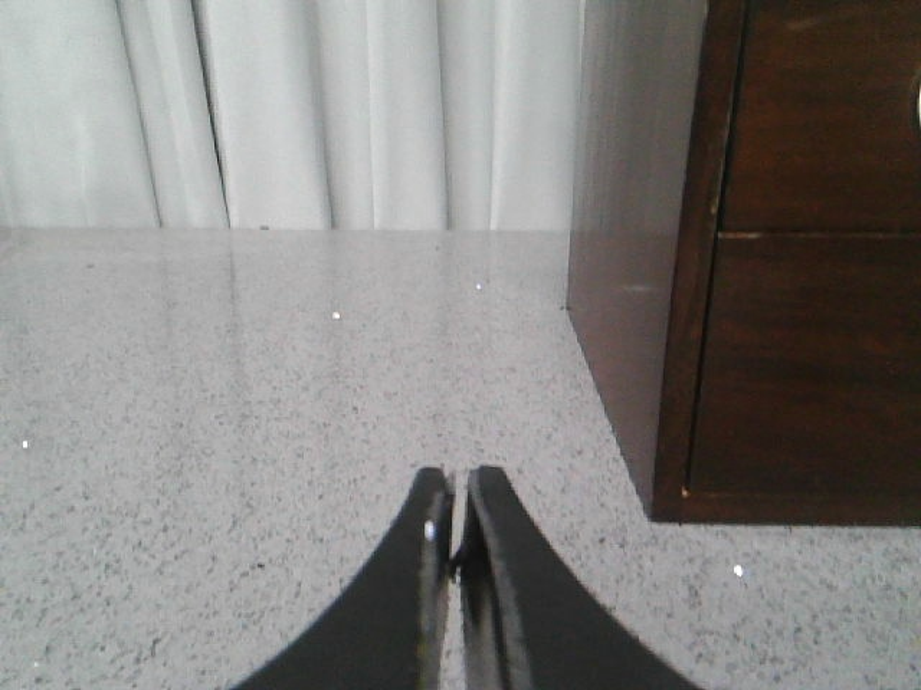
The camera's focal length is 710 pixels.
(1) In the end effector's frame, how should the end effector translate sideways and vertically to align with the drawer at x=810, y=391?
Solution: 128 mm right / 44 mm down
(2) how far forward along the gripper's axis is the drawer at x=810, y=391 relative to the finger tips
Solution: approx. 132 mm
